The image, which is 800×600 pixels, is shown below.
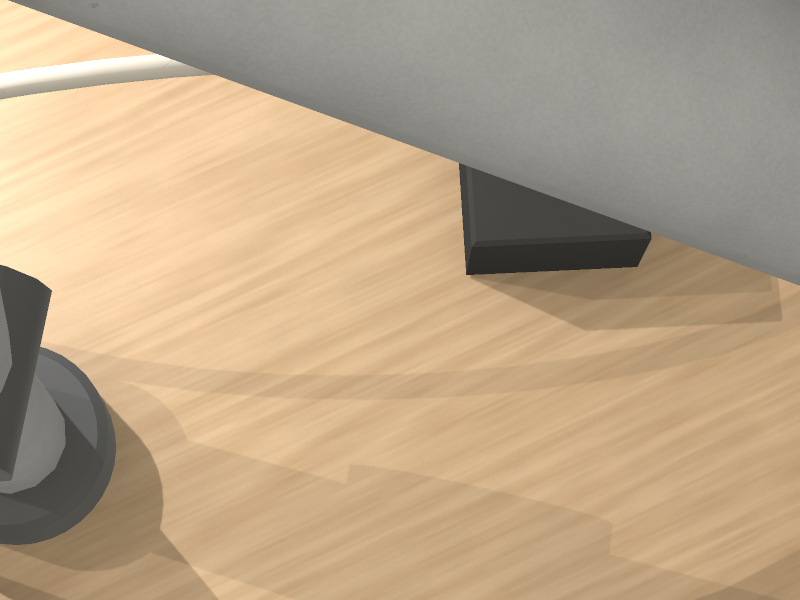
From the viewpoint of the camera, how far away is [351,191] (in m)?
0.88

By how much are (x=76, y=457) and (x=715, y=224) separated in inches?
20.31

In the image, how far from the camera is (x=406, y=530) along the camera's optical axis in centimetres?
84.0

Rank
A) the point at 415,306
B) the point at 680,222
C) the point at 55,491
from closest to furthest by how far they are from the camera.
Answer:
1. the point at 680,222
2. the point at 55,491
3. the point at 415,306

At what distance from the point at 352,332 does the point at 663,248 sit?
0.477 feet

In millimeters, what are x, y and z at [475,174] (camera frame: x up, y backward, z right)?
(54, -832, 32)

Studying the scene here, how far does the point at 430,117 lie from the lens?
0.31 metres

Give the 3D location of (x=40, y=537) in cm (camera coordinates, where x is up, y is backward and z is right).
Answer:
(-10.1, -82.2, -15.2)

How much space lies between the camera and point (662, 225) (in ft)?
1.11

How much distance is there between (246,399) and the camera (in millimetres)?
854

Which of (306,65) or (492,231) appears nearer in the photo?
(306,65)

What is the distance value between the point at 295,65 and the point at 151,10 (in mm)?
25

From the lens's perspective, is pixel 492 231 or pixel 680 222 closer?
pixel 680 222

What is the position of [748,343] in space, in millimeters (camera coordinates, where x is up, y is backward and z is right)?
(-19, -865, 155)

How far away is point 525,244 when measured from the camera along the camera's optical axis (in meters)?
0.83

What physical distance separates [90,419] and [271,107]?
0.17 meters

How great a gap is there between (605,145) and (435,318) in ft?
1.80

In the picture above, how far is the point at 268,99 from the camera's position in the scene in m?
0.89

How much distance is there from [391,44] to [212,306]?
578 millimetres

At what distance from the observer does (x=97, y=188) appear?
877mm

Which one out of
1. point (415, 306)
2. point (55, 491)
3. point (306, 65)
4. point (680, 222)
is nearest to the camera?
point (306, 65)

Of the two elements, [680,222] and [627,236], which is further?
[627,236]

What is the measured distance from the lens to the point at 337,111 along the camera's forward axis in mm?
310
